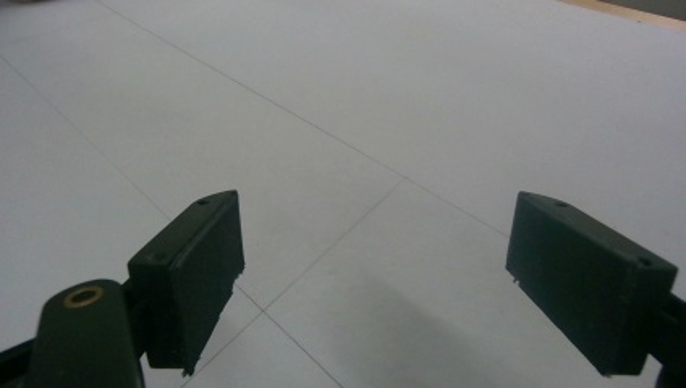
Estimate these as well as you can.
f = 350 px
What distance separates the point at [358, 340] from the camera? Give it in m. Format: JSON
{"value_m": 0.123}
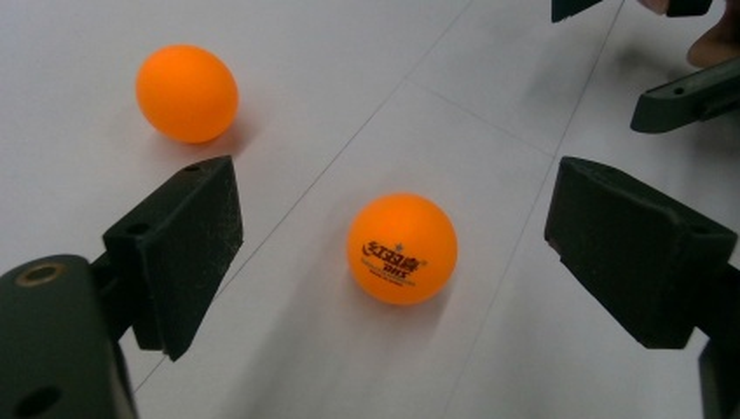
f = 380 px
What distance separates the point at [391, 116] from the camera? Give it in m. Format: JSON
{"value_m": 0.200}
